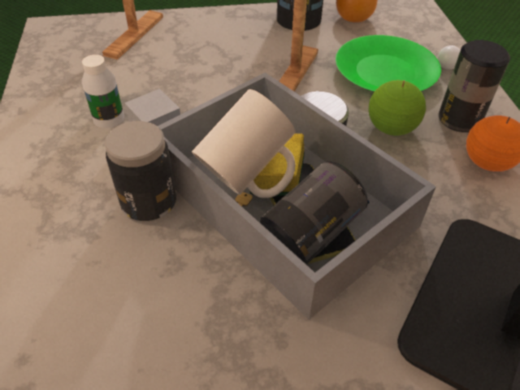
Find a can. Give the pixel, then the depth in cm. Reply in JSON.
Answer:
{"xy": [473, 84], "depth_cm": 69.8}

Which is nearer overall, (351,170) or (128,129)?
(128,129)

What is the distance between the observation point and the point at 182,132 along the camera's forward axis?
2.217ft

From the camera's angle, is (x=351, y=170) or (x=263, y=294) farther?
(x=351, y=170)

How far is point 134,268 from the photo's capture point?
23.34 inches

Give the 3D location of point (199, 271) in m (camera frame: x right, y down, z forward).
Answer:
(-0.071, 0.090, 0.591)

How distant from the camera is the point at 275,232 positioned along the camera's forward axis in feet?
1.809

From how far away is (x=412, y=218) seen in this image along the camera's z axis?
59.5 cm

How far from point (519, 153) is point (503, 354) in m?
0.278

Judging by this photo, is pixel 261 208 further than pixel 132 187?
Yes

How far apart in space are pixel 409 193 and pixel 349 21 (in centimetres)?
48.6

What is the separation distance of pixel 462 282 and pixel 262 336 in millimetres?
238

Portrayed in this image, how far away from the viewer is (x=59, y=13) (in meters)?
2.727

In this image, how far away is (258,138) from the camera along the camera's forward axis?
0.568m

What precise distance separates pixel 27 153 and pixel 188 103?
0.822 feet

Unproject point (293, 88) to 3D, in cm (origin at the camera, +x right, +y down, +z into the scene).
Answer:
(5.5, -17.4, 81.6)

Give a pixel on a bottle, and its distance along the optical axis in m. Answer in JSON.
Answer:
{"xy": [101, 93], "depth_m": 0.715}

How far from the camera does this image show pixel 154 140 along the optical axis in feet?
1.895

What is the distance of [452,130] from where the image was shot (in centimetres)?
76.6
